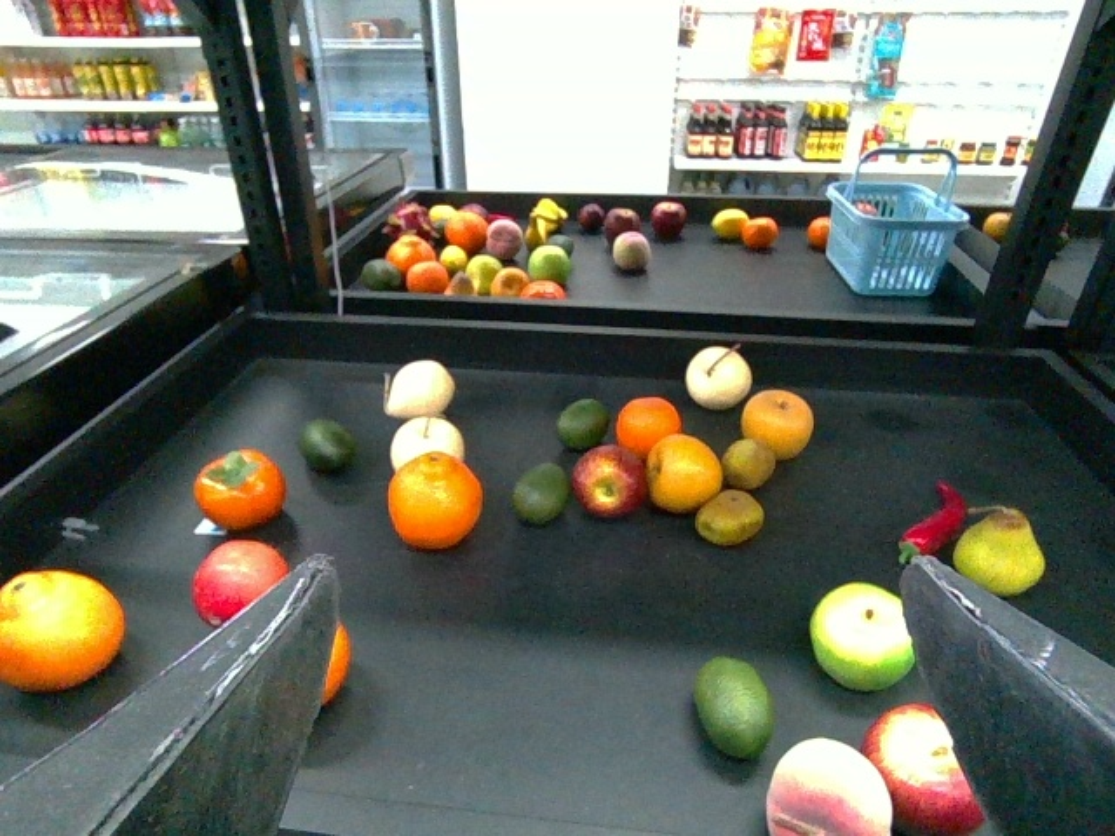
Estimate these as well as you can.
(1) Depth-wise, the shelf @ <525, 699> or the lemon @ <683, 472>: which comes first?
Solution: The shelf
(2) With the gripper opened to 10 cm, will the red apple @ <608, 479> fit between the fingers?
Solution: Yes
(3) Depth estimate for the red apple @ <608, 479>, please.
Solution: 75.8 cm
